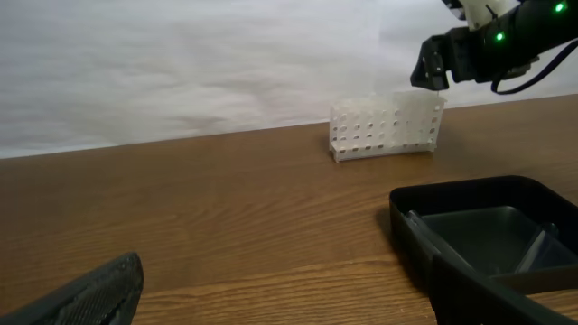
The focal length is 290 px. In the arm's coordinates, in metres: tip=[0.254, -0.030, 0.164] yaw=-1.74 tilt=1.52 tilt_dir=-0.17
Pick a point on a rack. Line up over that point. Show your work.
Rack: at (386, 129)
Going straight down, the gripper lands: below the image
Gap right in the image ≈ 0.152 m
Gap up in the image ≈ 0.381 m
Image right, in the arm's axes = (cos(yaw), sin(yaw)) = (cos(-1.74), sin(-1.74)) = (-0.168, -0.986)
Image up, in the arm's axes = (-sin(yaw), cos(yaw)) = (0.986, -0.168)
Move = gap right × image right + gap up × image up = 0.152 × (-0.168, -0.986) + 0.381 × (0.986, -0.168) = (0.350, -0.214) m
Goal = tip + move = (0.254, -0.030) + (0.350, -0.214) = (0.604, -0.244) m
Length of the move = √(0.350² + (-0.214)²) = 0.410 m
Lined up already (within 0.02 m)? 0.410 ≥ 0.02, so no
